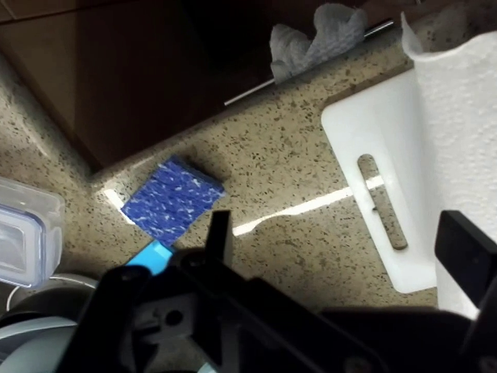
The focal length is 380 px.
**Question:** If this photo were placed immediately to the left of another photo, would the blue sponge be closer to the join than to this photo's outer edge?
**Answer:** no

**Question:** Could the gripper sweep through the whole right half of the photo and hit the blue sponge?
**Answer:** no

